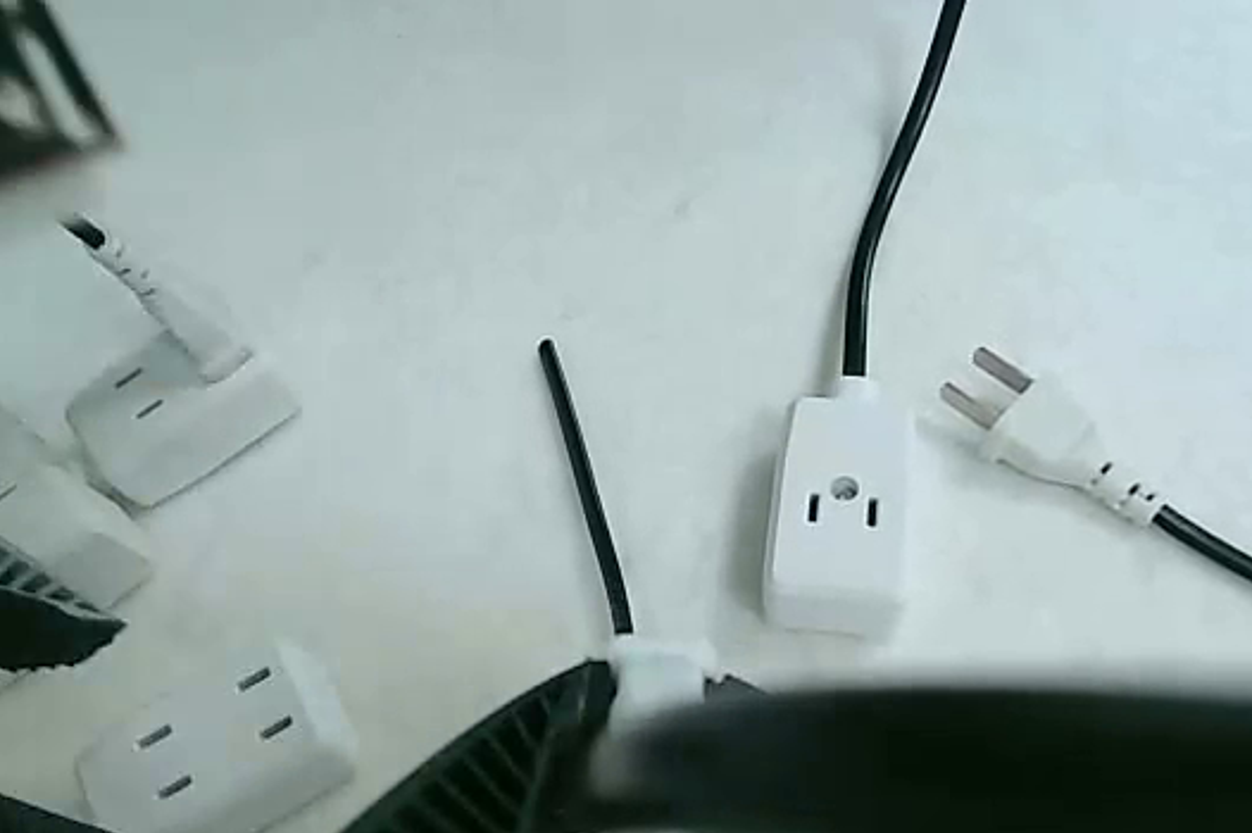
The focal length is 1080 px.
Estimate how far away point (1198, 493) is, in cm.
22.8
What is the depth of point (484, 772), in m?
0.112
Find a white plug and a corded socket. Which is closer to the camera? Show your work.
White plug: pixel (232, 750), depth ≈ 21.8 cm
Corded socket: pixel (155, 427), depth ≈ 24.3 cm
Comparison: 21.8 < 24.3
Closer: white plug
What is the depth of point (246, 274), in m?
0.288
